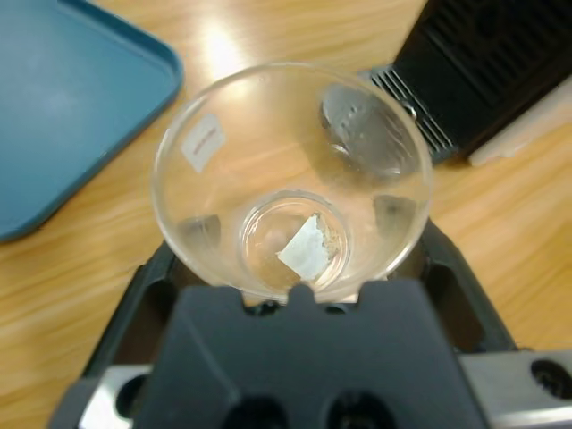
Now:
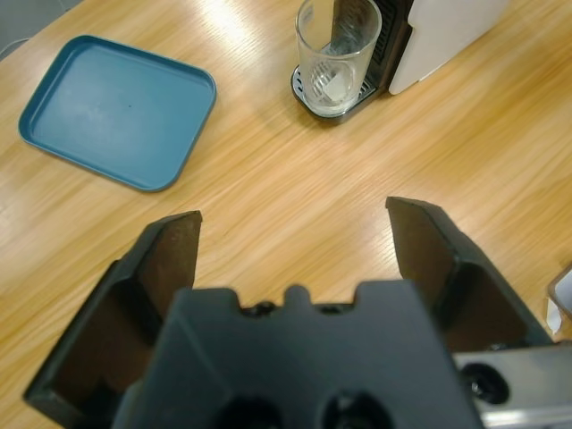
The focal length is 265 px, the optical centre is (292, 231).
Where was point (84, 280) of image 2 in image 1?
out of view
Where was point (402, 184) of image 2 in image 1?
hidden
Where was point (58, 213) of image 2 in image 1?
out of view
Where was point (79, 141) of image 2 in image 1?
out of view
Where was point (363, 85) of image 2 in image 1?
[442, 139]
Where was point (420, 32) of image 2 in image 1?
out of view
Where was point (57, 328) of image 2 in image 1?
out of view
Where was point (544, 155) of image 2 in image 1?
out of view
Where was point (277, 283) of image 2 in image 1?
out of view
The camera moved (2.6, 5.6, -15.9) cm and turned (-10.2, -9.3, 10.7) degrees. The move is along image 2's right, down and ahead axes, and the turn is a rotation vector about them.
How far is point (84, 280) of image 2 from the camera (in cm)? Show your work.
In image 1: out of view, so can't triangulate
Depth by eye ≈ 30.7 cm
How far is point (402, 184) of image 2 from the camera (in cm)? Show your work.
In image 1: hidden, so can't triangulate
Depth by eye ≈ 30.7 cm
